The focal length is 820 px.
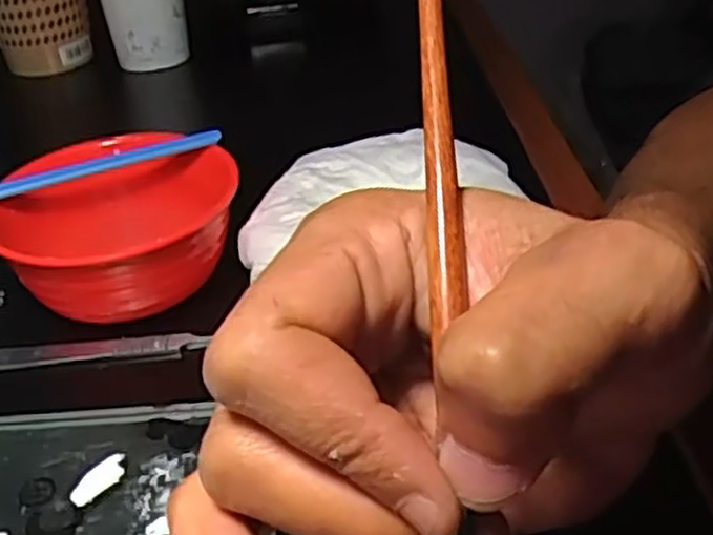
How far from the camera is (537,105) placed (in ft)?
3.814

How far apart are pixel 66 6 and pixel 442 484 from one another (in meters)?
0.575

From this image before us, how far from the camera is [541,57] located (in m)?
1.107

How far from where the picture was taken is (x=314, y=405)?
0.472ft

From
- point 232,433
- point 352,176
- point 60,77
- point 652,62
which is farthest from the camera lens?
point 652,62

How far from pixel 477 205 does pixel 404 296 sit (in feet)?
0.079

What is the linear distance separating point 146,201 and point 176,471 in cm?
14.8

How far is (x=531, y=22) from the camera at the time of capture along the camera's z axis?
1.058 metres

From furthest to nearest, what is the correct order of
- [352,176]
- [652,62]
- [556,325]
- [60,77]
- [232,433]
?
[652,62]
[60,77]
[352,176]
[232,433]
[556,325]

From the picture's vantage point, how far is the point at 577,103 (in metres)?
1.193

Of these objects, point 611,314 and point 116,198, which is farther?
point 116,198

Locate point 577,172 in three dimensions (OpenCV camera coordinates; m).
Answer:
(0.327, -0.141, 1.245)

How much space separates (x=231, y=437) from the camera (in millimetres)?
157

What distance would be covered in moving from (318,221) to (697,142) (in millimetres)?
203

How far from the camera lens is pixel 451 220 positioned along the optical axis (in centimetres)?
16.3

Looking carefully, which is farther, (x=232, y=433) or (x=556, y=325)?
(x=232, y=433)

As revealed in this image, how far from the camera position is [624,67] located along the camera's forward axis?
1.096 metres

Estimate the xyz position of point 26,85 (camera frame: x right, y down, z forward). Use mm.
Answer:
(-263, -145, 639)

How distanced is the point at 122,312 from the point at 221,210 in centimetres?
5.9

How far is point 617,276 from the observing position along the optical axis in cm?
13.9

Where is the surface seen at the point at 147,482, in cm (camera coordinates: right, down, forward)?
(-6.9, 7.1, 27.1)

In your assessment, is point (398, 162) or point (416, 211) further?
point (398, 162)

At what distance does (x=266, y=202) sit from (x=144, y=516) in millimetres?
160
